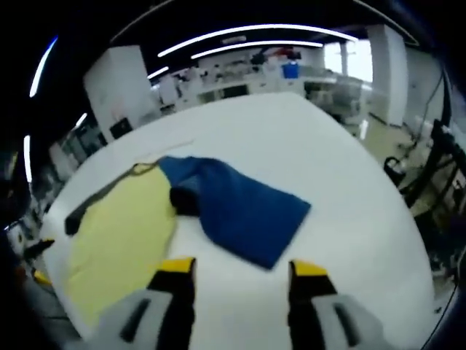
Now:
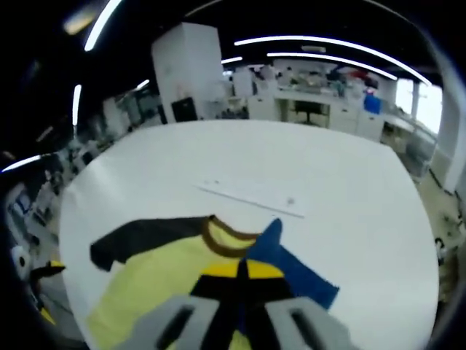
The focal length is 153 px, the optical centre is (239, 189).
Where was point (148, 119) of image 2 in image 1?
[92, 153]
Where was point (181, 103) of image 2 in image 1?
[118, 125]
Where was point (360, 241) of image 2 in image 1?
[236, 136]
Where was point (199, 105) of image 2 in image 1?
[134, 122]
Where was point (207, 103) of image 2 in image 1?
[141, 118]
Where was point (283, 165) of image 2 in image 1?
[185, 127]
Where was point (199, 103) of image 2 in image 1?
[134, 121]
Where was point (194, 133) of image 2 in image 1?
[129, 139]
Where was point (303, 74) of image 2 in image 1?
[229, 67]
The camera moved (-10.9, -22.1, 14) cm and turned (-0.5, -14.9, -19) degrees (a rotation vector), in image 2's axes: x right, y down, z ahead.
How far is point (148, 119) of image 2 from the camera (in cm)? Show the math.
Match in image 1: (92, 153)
Lens distortion: too large to triangulate
Depth by eye ≈ 444.9 cm
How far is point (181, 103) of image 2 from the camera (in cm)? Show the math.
Match in image 1: (118, 125)
Lens distortion: too large to triangulate
Depth by eye ≈ 211.4 cm
